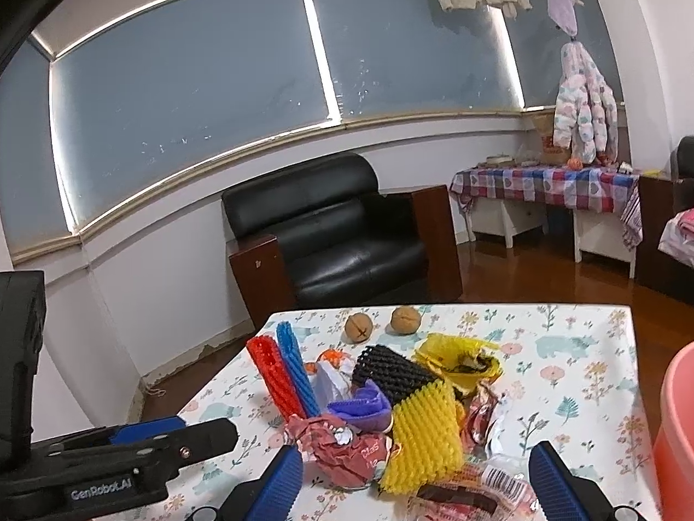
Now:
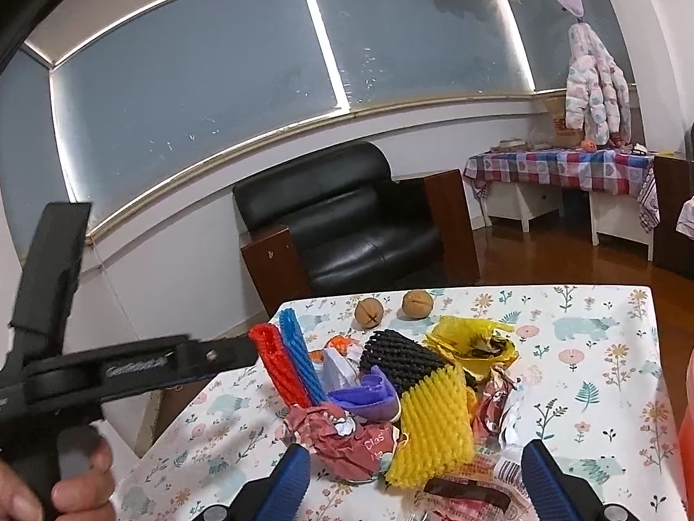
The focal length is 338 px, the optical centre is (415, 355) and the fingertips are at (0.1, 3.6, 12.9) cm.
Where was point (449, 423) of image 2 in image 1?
[440, 434]
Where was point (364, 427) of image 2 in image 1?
[360, 437]
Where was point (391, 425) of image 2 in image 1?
[384, 435]
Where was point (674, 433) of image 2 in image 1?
[649, 445]
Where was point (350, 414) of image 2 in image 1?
[347, 424]
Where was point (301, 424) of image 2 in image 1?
[302, 434]
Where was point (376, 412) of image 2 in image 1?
[372, 423]
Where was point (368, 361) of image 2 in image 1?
[360, 374]
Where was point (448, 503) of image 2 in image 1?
[438, 508]
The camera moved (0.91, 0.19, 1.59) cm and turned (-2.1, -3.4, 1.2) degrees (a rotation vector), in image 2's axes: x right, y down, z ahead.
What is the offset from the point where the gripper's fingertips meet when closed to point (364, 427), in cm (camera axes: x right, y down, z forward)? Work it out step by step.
In image 1: (360, 437)
Lens distortion: small
Without the rotation = (360, 437) rotated by (2.1, 3.4, -1.2) degrees = (382, 424)
Shift in x = 382 - 364 = 18 px
Pixels from centre = 382 - 415 = -33 px
Depth = (focal length * move right - pixels from centre * move ahead) / shift = (338 * 0.91 - (-33) * 1.59) / 18 = (307.58 - (-52.47)) / 18 = 360.05 / 18 = 20.0 cm
Right of the camera = (x - centre x) * depth / focal length = (364 - 415) * 20.0 / 338 = -3.0 cm
Down from the camera = (y - centre y) * depth / focal length = (427 - 355) * 20.0 / 338 = 4.3 cm
From the fingertips = (right, down, depth) - fingertips = (-3.0, 4.3, 20.0) - (0.1, 3.6, 12.9) = (-3.1, 0.7, 7.1) cm
Between the fingers? no
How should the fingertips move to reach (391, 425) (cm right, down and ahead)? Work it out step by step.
In image 1: (384, 435)
Lens distortion: too large to triangulate
Depth: about 22.0 cm
Right of the camera = (x - centre x) * depth / focal length = (391 - 415) * 22.0 / 338 = -1.6 cm
Down from the camera = (y - centre y) * depth / focal length = (425 - 355) * 22.0 / 338 = 4.6 cm
From the fingertips = (right, down, depth) - fingertips = (-1.6, 4.6, 22.0) - (0.1, 3.6, 12.9) = (-1.7, 1.0, 9.1) cm
Between the fingers? no
